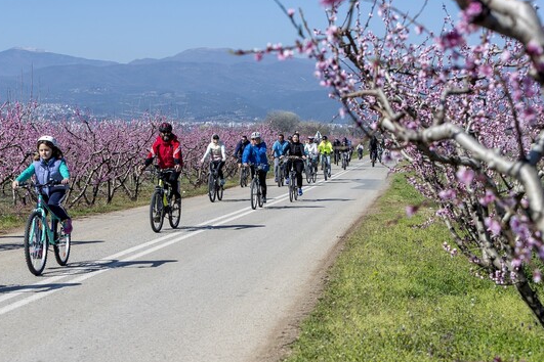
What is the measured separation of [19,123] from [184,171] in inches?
635

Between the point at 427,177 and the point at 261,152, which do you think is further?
the point at 261,152

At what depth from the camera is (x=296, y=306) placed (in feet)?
28.1

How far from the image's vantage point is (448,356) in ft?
21.0

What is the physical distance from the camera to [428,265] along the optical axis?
1109cm

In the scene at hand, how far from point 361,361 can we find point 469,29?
4.20 m

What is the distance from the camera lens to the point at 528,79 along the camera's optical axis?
2602mm

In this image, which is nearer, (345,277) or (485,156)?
(485,156)

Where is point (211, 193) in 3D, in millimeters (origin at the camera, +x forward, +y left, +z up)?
(23030, 1871, -396)

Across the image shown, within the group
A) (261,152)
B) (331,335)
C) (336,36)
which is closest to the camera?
(336,36)

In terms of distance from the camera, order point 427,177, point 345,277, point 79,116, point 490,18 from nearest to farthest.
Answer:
point 490,18 < point 427,177 < point 345,277 < point 79,116

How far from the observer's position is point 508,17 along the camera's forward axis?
2395 mm

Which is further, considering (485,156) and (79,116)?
(79,116)

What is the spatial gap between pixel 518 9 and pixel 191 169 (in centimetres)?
3887

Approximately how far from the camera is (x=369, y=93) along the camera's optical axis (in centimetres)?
325

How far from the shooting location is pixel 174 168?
15317 mm

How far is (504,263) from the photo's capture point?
714 cm

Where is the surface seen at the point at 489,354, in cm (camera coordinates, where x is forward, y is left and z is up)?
(640, -186, -148)

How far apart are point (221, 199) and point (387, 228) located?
917 cm

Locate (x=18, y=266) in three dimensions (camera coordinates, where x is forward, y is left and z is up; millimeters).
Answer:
(10741, 3662, -1238)

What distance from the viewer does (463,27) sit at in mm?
2452

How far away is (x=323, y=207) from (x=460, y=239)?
39.9ft

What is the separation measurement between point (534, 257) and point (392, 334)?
5.86 meters
